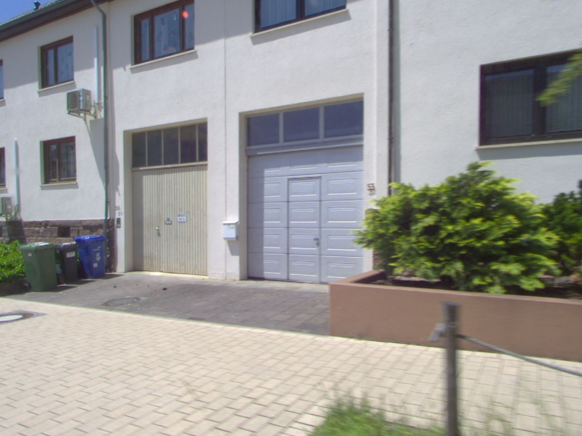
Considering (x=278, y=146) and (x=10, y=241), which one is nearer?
(x=278, y=146)

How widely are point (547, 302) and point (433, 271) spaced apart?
4.20ft

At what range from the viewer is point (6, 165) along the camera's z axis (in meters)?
15.1

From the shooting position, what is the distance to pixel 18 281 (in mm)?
10063

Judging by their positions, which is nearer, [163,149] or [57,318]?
[57,318]

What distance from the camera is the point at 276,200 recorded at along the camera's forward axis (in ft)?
32.0

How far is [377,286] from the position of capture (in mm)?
5335

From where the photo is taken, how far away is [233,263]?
1000 centimetres

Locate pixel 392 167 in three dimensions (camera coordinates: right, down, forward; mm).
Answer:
(1849, -876, 8008)

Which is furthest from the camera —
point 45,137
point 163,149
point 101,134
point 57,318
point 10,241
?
point 10,241

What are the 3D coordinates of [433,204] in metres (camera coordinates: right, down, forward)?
(1.79, -0.16, 5.52)

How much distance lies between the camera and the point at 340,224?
8964 mm

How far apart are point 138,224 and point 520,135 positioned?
9390 mm

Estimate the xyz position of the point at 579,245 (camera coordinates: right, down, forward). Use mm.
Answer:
(3218, 294, 4890)

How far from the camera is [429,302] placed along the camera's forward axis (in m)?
4.93

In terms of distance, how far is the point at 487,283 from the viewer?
5.35 m

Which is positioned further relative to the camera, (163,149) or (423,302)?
(163,149)

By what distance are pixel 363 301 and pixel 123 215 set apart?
862 cm

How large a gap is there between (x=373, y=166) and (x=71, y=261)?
24.9 ft

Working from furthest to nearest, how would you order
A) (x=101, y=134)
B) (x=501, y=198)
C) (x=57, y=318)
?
(x=101, y=134) → (x=57, y=318) → (x=501, y=198)

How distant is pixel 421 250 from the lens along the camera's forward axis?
5.60 meters

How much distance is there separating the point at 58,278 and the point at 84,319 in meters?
4.25

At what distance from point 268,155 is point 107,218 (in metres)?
5.20
